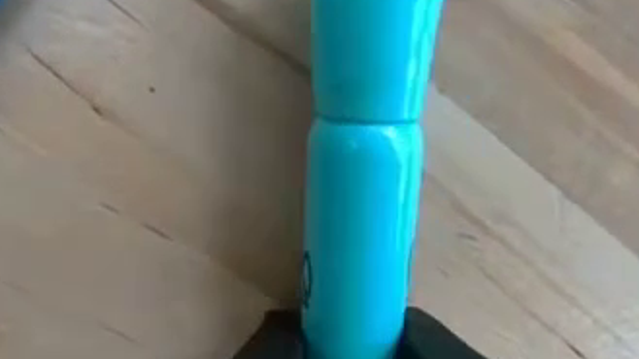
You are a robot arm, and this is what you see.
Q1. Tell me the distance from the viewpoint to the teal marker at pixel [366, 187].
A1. 8.4 cm

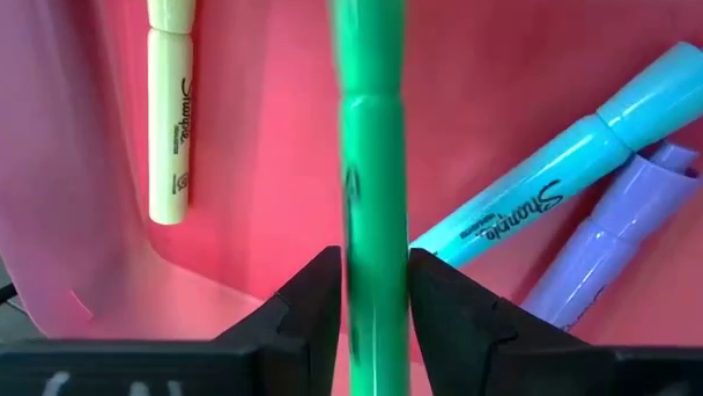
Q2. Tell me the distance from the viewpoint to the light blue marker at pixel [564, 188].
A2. 10.9 cm

